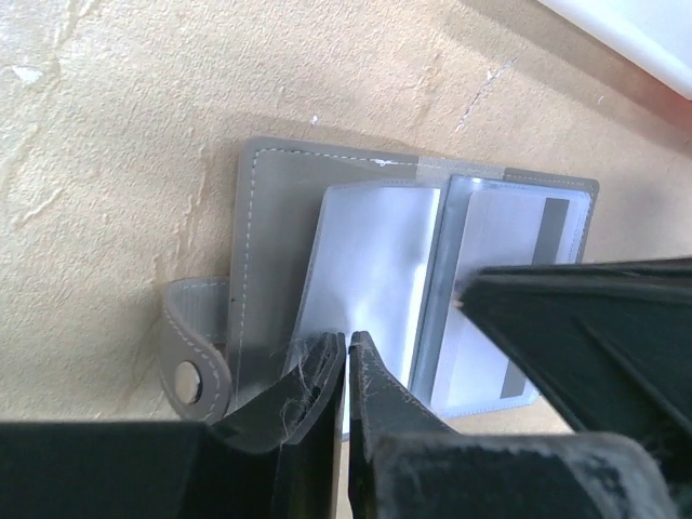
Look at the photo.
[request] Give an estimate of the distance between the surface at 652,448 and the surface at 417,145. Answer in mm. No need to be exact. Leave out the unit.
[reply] 112
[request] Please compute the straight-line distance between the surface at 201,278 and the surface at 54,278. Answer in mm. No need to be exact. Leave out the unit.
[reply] 36
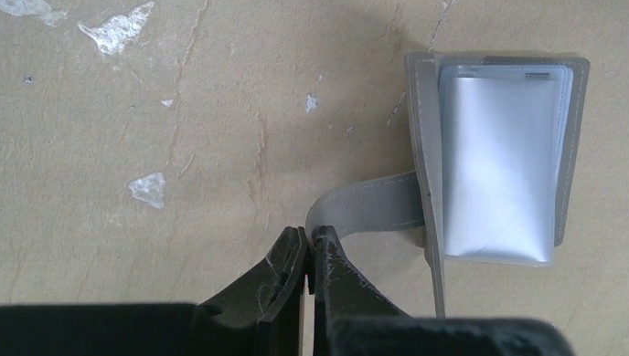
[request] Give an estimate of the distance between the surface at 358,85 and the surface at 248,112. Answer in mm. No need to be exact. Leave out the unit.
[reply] 53
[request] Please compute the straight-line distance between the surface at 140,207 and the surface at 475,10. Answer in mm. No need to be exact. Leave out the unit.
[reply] 185
